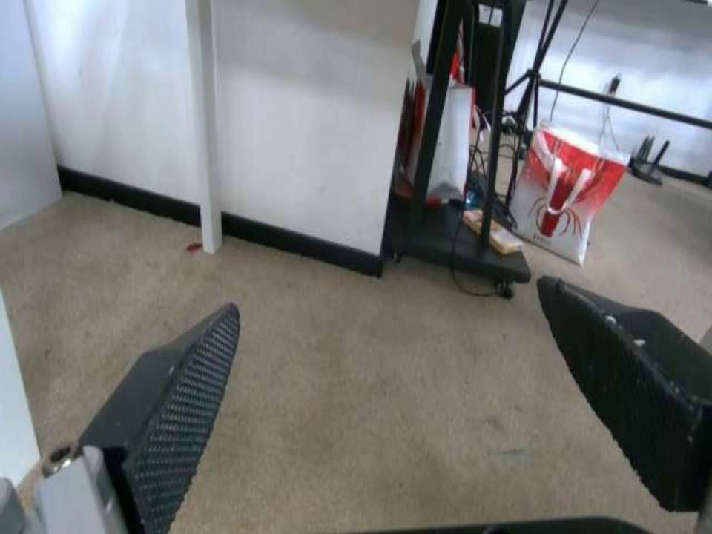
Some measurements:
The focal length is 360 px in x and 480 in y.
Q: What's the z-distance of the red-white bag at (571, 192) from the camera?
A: Around 1162 millimetres.
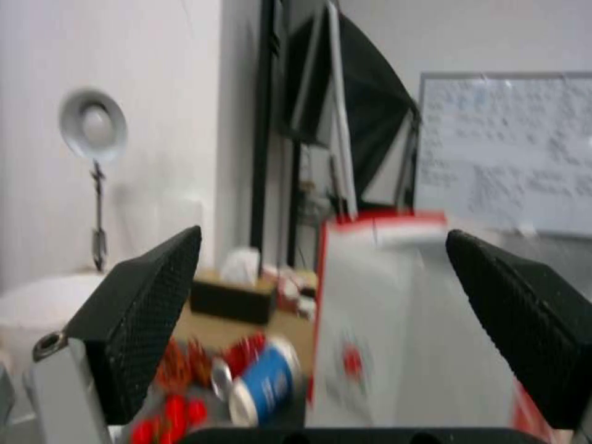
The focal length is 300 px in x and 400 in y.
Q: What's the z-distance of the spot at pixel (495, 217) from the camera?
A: Around 2239 millimetres.
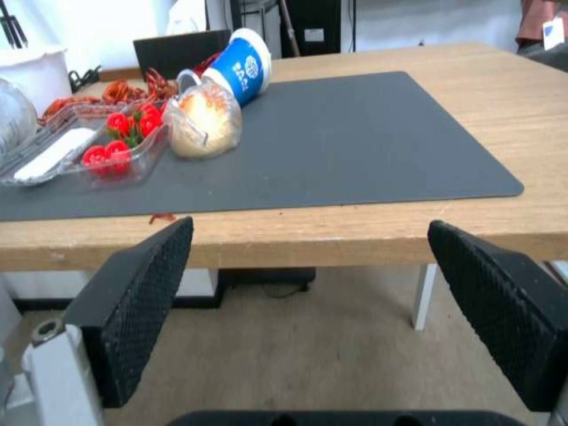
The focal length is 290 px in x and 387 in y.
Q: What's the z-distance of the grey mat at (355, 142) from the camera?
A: Around 320 millimetres.
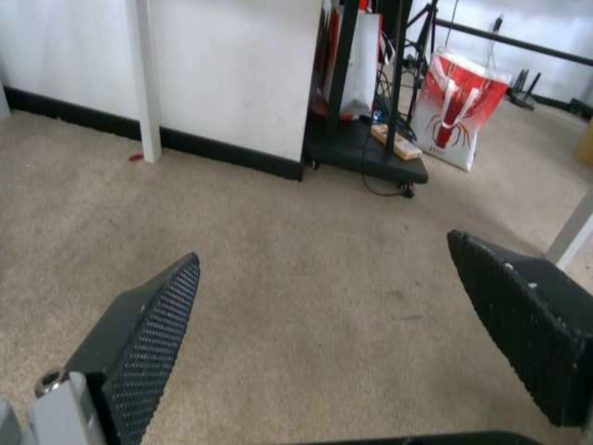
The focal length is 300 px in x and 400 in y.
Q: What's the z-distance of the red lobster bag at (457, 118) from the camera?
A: Around 1158 millimetres.
